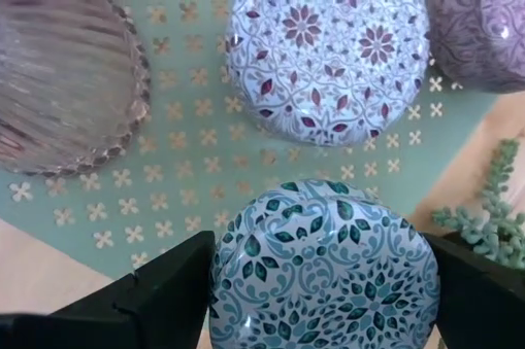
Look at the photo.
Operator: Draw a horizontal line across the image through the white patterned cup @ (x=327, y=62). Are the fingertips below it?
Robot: Yes
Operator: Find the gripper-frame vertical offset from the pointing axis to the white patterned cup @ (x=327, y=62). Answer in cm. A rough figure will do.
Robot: Up 6 cm
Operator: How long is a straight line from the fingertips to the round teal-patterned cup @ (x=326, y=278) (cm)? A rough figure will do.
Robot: Approx. 3 cm
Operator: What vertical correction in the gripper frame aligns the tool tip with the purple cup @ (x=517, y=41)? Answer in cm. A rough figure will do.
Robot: Up 6 cm
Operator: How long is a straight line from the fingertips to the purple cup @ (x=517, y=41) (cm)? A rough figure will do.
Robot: Approx. 9 cm
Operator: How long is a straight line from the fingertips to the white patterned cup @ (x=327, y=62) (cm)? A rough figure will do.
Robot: Approx. 6 cm
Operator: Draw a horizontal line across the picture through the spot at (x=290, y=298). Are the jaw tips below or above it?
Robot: Above
